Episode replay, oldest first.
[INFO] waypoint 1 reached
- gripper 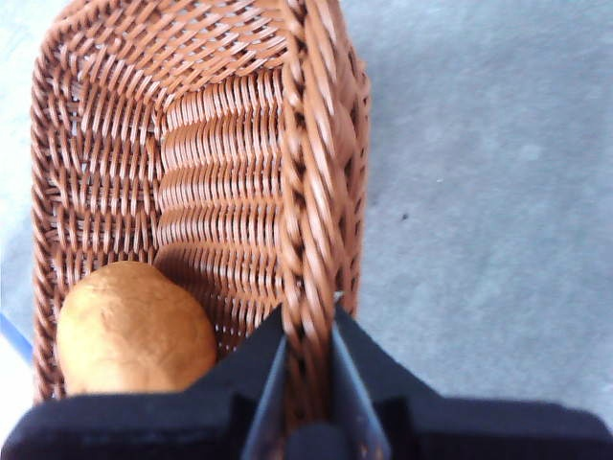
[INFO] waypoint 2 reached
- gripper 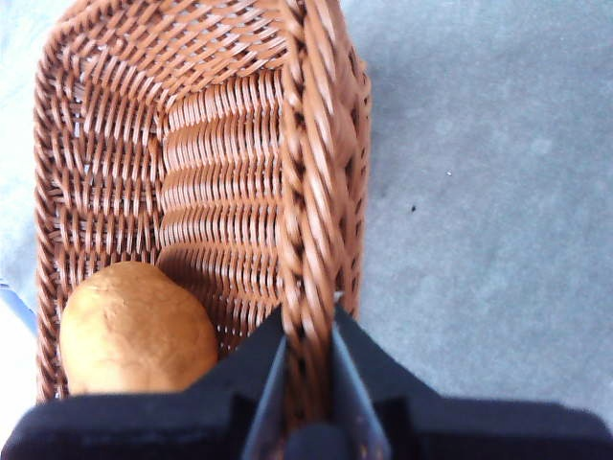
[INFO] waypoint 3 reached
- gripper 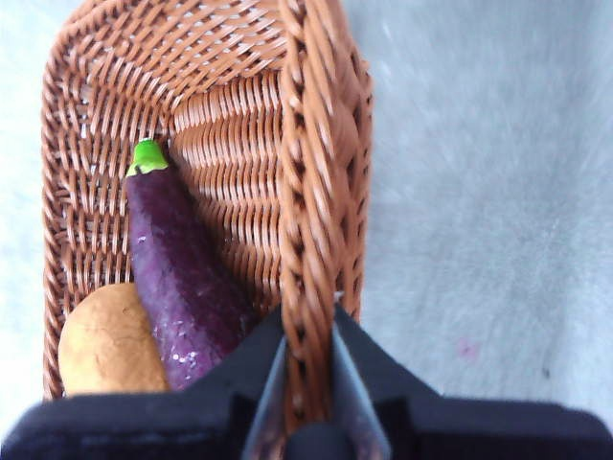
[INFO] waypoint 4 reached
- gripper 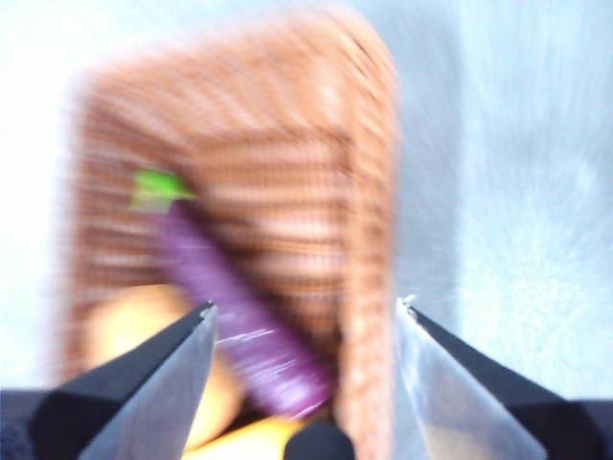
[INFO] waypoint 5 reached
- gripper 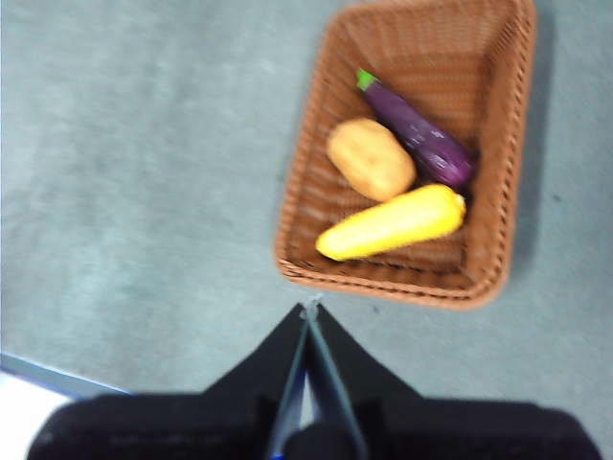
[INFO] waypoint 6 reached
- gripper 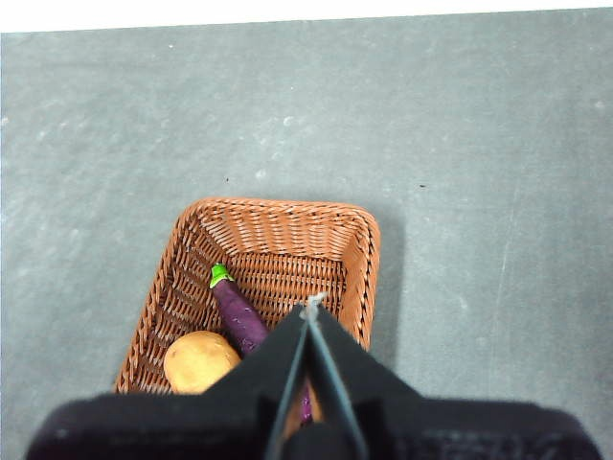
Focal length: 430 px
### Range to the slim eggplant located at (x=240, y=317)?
36.8 centimeters

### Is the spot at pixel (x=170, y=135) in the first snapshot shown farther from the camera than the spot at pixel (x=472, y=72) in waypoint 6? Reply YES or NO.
NO

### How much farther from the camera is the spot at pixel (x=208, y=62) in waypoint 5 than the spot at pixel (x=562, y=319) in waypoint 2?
32.6 centimeters

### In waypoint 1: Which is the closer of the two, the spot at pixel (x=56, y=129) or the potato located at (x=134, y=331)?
the potato located at (x=134, y=331)

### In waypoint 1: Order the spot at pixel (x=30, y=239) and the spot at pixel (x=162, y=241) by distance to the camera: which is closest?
the spot at pixel (x=162, y=241)

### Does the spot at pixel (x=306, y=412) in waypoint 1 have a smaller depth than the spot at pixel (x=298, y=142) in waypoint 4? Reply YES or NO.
YES

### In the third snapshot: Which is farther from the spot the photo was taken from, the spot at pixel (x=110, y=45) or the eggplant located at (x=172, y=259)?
the spot at pixel (x=110, y=45)

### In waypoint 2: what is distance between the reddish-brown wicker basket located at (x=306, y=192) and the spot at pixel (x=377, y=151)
21.9 centimeters

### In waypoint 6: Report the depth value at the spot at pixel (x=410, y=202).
45.3 centimeters

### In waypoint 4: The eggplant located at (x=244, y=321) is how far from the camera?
21.2 centimeters

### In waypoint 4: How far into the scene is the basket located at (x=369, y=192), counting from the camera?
17.9 centimeters

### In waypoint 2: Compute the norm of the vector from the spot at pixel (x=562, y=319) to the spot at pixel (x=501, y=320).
3.2 centimeters

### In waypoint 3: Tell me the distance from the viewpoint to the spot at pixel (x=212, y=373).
8.7 centimeters

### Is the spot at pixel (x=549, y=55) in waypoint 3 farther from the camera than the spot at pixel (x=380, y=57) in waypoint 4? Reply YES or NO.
YES

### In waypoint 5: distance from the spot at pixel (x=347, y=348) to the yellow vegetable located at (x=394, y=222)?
28.1 centimeters

